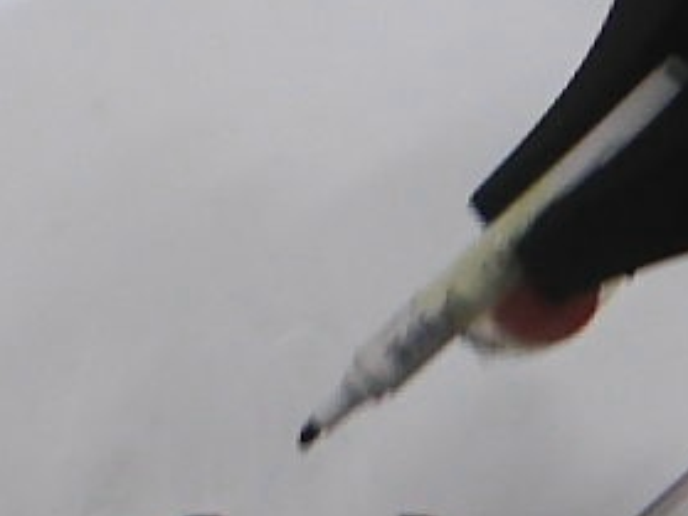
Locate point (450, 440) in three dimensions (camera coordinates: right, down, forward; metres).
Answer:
(0.040, 0.069, 0.462)

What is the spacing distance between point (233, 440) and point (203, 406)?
1.6 cm

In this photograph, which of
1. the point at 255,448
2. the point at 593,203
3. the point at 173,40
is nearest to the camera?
the point at 593,203

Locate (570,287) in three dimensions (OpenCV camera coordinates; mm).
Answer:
(52, 7, 279)

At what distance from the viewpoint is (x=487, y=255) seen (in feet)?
0.93

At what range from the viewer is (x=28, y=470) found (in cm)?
38.5

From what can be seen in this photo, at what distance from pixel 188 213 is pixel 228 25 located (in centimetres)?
8.1

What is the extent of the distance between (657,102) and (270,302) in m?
0.20

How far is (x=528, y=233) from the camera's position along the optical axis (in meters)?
0.28

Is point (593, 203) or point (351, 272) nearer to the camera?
point (593, 203)

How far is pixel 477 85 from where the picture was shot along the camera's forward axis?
523mm

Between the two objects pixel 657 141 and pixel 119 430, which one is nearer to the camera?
pixel 657 141

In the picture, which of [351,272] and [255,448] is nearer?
[255,448]

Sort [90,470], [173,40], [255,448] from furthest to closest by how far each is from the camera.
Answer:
[173,40] → [255,448] → [90,470]

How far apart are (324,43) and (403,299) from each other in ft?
0.36

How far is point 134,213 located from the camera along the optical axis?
0.43 meters

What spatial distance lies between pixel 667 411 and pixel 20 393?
0.888 ft

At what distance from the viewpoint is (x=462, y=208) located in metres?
0.50

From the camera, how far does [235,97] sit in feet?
1.52

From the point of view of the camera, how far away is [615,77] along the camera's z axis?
0.925 feet

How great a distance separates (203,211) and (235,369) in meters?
0.06

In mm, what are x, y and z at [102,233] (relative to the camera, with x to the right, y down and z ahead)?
(-84, -9, 422)

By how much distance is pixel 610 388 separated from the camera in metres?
0.51
